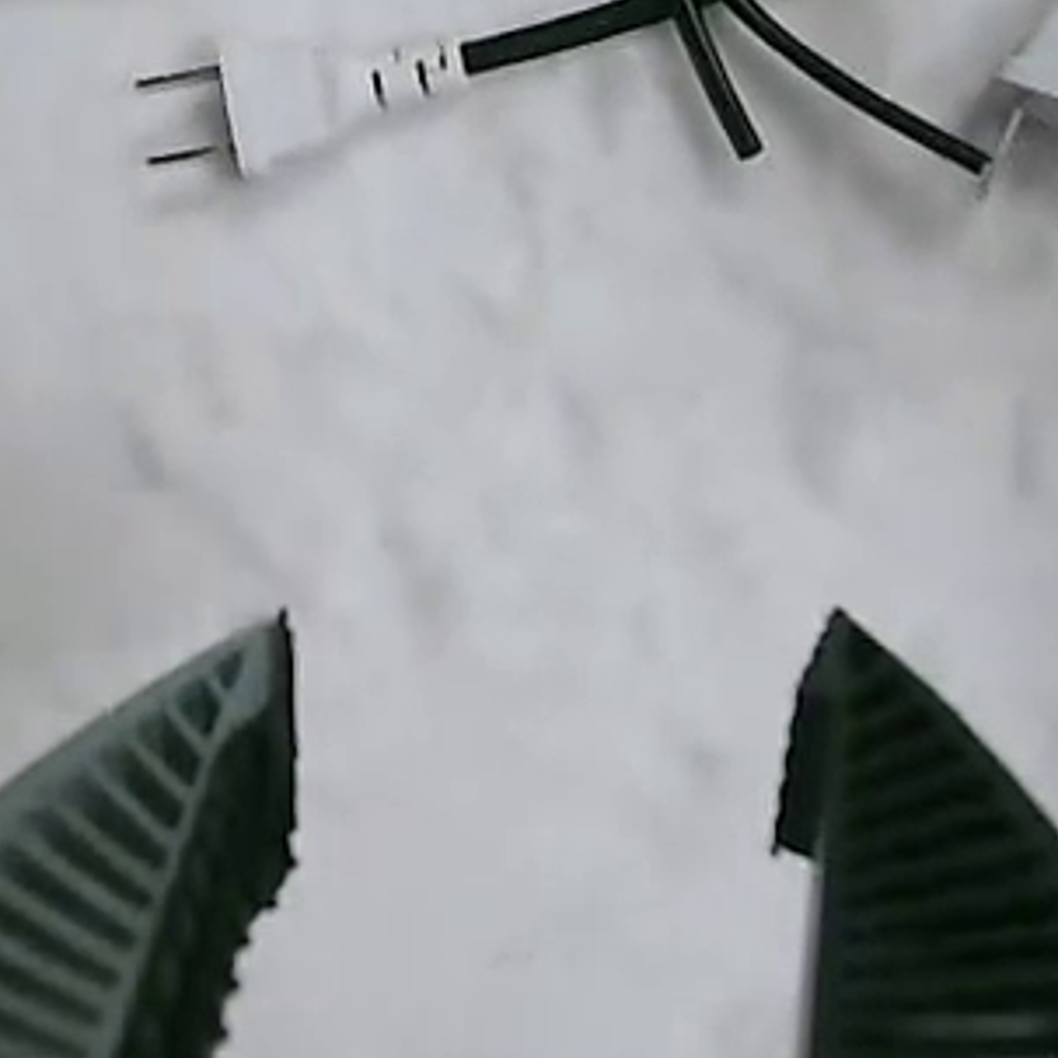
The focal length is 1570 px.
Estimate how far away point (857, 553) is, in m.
0.241
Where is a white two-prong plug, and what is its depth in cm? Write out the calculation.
Pixel: (298, 99)
Edge pixels: (305, 47), (305, 155)
Span in pixels = 155 − 47 = 108 px
Actual span ≈ 1.8 cm
Depth = focal length × actual span ÷ span in pixels = 1570 × 1.8 ÷ 108 = 26.2 cm
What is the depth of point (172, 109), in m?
0.265
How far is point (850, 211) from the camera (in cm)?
24.1
